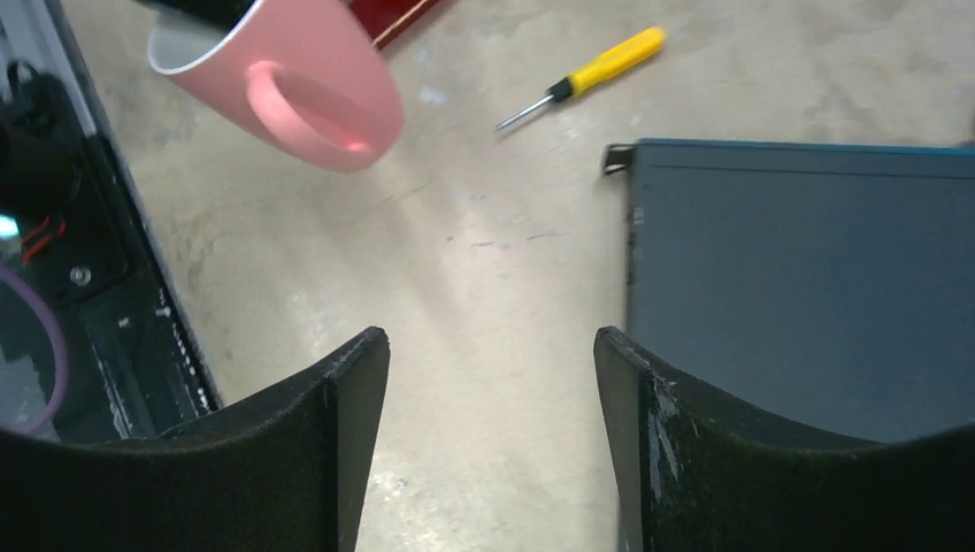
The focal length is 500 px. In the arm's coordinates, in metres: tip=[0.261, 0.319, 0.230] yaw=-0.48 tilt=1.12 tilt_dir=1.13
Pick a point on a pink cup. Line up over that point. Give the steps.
Pink cup: at (289, 74)
Where the gripper would land: (518, 372)
Offset right in the picture ≈ -0.090 m
Offset up in the picture ≈ 0.117 m
Picture right, in the arm's axes = (cos(yaw), sin(yaw)) = (cos(-0.48), sin(-0.48)) = (0.887, -0.462)
Picture up, in the arm's axes = (-sin(yaw), cos(yaw)) = (0.462, 0.887)
Move = offset right × picture right + offset up × picture up = -0.090 × (0.887, -0.462) + 0.117 × (0.462, 0.887) = (-0.026, 0.145) m
New position = tip + move = (0.261, 0.319) + (-0.026, 0.145) = (0.235, 0.464) m
Length of the move = √((-0.026)² + 0.145²) = 0.147 m
Lined up already (within 0.02 m)? 0.147 ≥ 0.02, so no
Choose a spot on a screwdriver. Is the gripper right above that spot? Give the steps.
Screwdriver: at (631, 52)
Where the gripper would land: (518, 372)
Offset right in the picture ≈ 0.089 m
Offset up in the picture ≈ 0.236 m
Picture right, in the arm's axes = (cos(yaw), sin(yaw)) = (cos(-0.48), sin(-0.48)) = (0.887, -0.462)
Picture up, in the arm's axes = (-sin(yaw), cos(yaw)) = (0.462, 0.887)
Move = offset right × picture right + offset up × picture up = 0.089 × (0.887, -0.462) + 0.236 × (0.462, 0.887) = (0.188, 0.168) m
New position = tip + move = (0.261, 0.319) + (0.188, 0.168) = (0.449, 0.487) m
Length of the move = √(0.188² + 0.168²) = 0.252 m
Lined up (within 0.02 m)? 0.252 ≥ 0.02, so no
